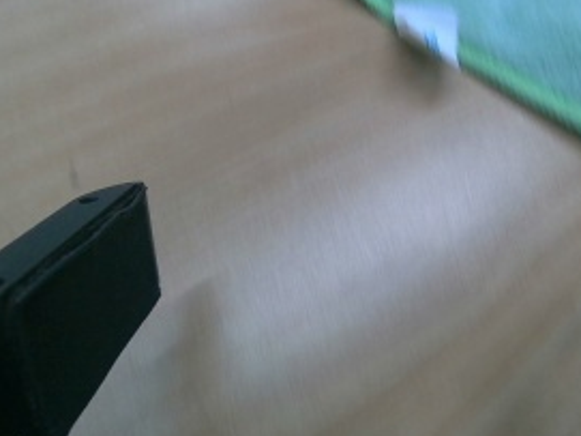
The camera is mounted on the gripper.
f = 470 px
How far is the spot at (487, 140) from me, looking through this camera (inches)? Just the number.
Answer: 5.3
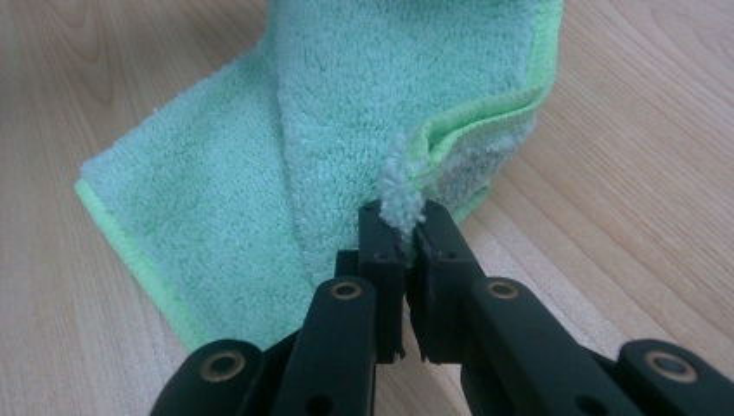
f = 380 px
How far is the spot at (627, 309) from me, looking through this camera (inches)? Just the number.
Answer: 4.5
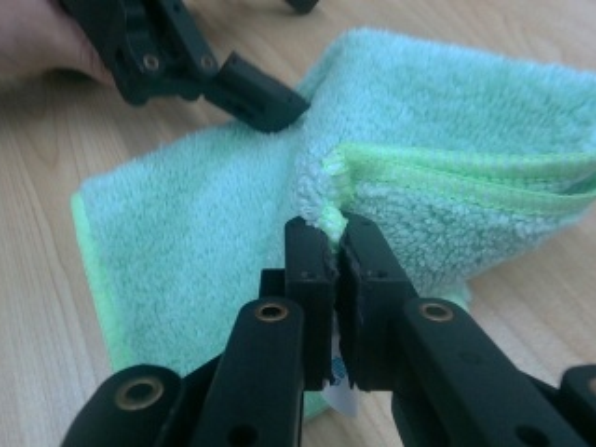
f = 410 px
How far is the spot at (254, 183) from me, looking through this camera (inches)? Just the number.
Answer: 7.0
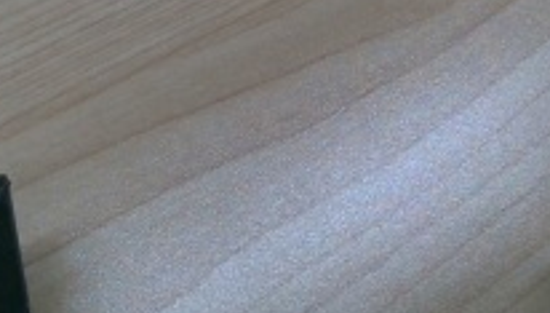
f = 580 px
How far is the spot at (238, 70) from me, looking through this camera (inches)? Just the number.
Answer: 4.5
